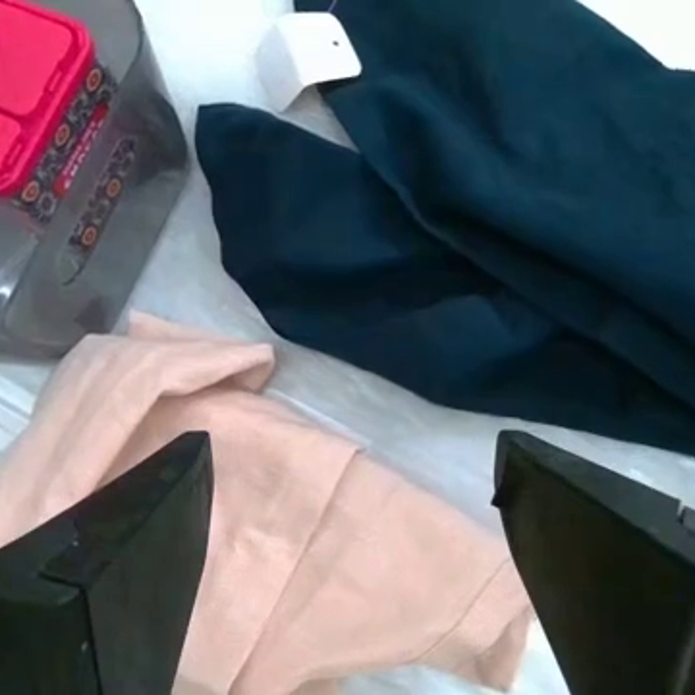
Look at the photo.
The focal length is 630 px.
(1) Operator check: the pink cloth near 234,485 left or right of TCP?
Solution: left
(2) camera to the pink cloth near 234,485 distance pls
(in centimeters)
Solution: 22.5 centimeters
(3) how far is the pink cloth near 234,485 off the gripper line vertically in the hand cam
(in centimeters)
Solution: 6.9 centimeters down
